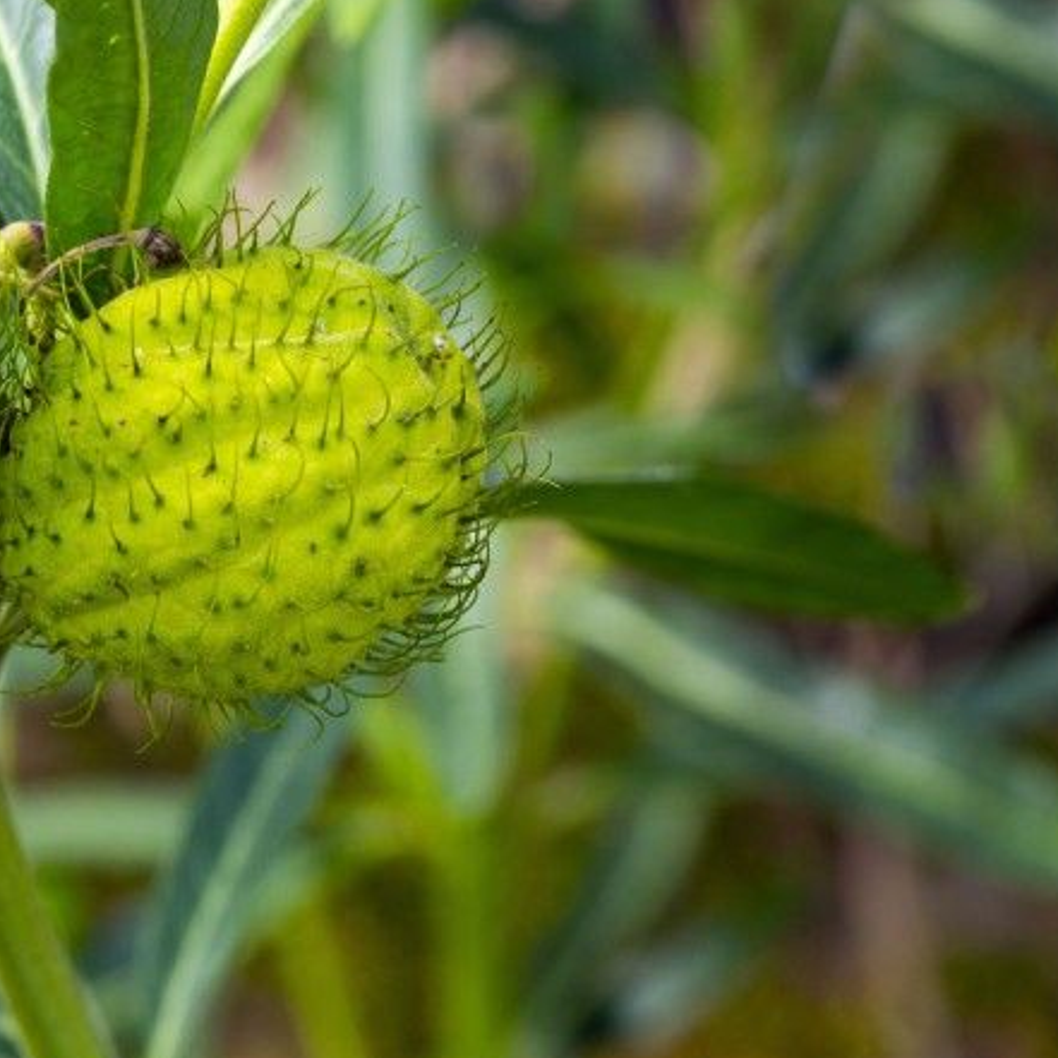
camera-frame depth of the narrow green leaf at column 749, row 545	431 mm
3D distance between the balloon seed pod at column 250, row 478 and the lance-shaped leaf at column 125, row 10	53 mm
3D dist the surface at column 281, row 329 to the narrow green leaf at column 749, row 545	118 mm
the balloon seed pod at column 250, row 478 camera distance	336 mm
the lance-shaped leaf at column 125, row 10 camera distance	326 mm
